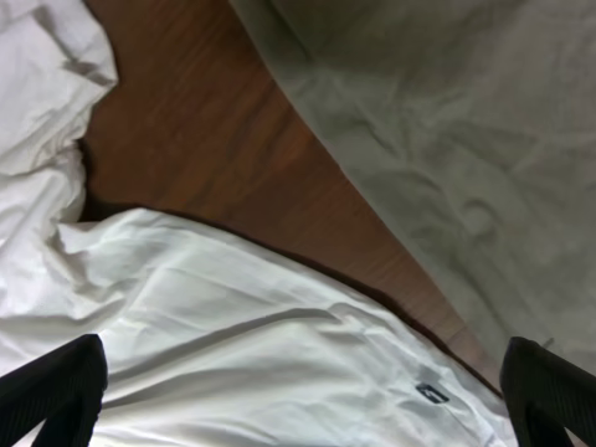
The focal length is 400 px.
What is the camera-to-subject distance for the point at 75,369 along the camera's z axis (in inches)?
3.31

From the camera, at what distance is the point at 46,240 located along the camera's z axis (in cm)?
29.9

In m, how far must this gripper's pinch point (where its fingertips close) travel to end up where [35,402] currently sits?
0.053

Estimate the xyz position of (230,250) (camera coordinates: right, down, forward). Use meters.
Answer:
(-0.046, 0.018, 0.275)

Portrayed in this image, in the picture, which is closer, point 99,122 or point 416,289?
point 416,289

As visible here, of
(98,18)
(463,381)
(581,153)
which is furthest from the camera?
(98,18)

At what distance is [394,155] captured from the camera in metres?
0.248

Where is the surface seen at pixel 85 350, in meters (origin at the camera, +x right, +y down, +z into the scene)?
(-0.047, 0.028, 0.088)

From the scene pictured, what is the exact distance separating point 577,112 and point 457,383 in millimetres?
178

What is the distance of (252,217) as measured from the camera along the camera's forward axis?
0.270 m

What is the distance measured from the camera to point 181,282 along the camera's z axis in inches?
11.14

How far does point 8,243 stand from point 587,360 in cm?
40.4

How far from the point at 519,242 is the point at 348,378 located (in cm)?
13.7

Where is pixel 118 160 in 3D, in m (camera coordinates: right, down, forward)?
(-0.127, -0.044, 0.285)

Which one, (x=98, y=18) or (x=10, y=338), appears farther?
(x=10, y=338)

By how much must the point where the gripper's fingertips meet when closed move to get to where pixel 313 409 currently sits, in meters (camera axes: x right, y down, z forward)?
(0.010, 0.091, 0.177)

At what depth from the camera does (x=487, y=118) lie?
237mm

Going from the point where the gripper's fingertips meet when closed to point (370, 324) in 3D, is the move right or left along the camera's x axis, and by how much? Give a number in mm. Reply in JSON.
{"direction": "right", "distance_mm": 47}

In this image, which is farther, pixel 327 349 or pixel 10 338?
pixel 10 338

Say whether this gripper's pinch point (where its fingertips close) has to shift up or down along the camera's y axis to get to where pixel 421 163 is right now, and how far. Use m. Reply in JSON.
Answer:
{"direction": "up", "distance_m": 0.071}

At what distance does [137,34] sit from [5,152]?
135 millimetres

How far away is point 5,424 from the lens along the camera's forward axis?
6.6 cm

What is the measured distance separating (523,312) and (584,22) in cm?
17.0

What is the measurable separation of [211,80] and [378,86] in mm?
109

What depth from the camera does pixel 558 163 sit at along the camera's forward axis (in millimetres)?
233

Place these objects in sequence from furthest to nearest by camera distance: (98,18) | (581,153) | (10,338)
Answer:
(10,338) > (98,18) > (581,153)

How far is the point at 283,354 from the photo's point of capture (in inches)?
10.76
